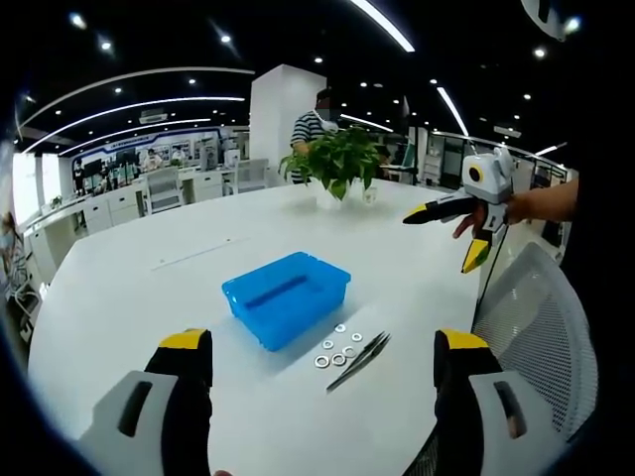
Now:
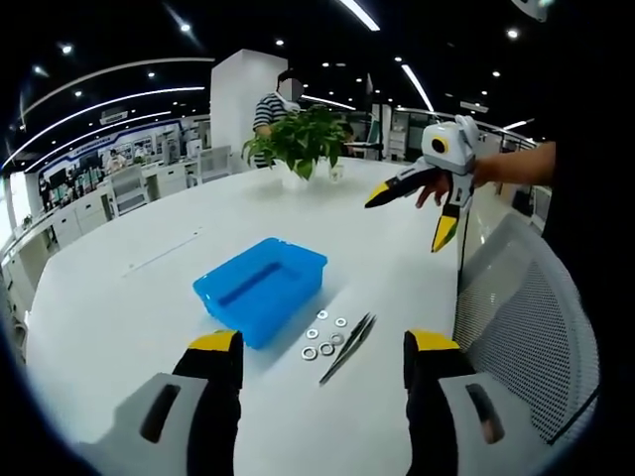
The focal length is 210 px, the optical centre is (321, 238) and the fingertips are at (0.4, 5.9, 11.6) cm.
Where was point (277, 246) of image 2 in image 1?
[305, 260]
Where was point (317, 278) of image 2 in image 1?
[340, 293]
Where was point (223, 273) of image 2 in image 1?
[251, 279]
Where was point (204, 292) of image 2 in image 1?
[232, 294]
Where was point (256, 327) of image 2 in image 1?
[276, 332]
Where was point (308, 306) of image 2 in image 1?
[327, 319]
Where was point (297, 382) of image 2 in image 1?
[306, 387]
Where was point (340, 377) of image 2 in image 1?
[349, 387]
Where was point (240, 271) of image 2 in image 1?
[268, 279]
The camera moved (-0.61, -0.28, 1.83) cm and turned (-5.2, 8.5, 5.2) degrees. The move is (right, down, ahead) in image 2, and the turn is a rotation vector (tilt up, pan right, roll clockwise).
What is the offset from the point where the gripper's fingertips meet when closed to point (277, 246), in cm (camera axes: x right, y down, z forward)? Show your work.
Same point in image 1: (305, 260)
Lens distortion: small
Without the rotation = (305, 260) rotated by (5.2, -8.5, -5.2) degrees = (275, 244)
Disparity in x = 275 − 277 = -2 px, too small to triangulate
Depth by eye ≈ 36.0 cm
Right of the camera ≈ -7.7 cm
Down from the camera ≈ 1.4 cm
Offset = (right, down, depth) − fingertips = (-7.7, 1.4, 36.0) − (0.4, 5.9, 11.6) = (-8.1, -4.5, 24.4) cm
Between the fingers? no
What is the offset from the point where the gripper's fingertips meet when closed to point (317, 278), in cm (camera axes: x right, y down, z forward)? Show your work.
Same point in image 1: (340, 293)
Lens distortion: small
Without the rotation = (340, 293) rotated by (5.2, -8.5, -5.2) degrees = (313, 272)
Disparity in y = 272 − 278 = -6 px, too small to triangulate
Depth by eye ≈ 30.5 cm
Right of the camera = (x − centre x) × depth / focal length = (317 − 321) × 30.5 / 210 = -0.6 cm
Down from the camera = (y − centre y) × depth / focal length = (278 − 238) × 30.5 / 210 = 5.8 cm
Offset = (right, down, depth) − fingertips = (-0.6, 5.8, 30.5) − (0.4, 5.9, 11.6) = (-1.0, -0.1, 18.9) cm
Between the fingers? no
